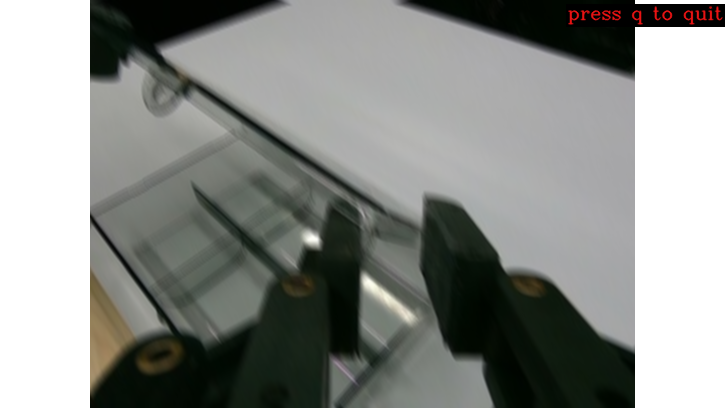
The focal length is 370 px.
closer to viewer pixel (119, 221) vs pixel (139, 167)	Pixel (119, 221)
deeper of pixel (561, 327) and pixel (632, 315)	Pixel (632, 315)
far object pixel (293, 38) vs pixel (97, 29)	Pixel (293, 38)
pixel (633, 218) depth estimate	0.269 m
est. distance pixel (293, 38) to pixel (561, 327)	0.488 m
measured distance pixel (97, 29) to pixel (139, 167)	0.170 m
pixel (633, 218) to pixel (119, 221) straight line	0.352 m
